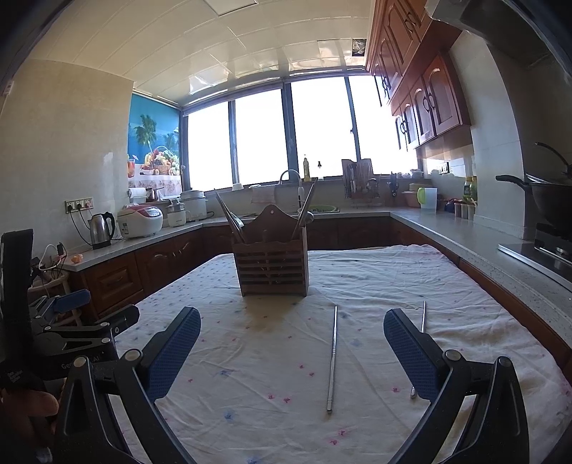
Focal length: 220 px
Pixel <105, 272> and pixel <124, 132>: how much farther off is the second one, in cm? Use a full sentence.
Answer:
Behind pixel <105, 272>, at a greater camera distance, sits pixel <124, 132>, by 49 centimeters.
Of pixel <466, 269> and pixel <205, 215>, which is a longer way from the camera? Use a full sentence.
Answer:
Given pixel <466, 269> and pixel <205, 215>, the farther one from the lens is pixel <205, 215>.
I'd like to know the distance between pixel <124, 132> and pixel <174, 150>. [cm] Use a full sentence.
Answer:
In the real scene, pixel <124, 132> and pixel <174, 150> are separated by 89 centimeters, point to point.
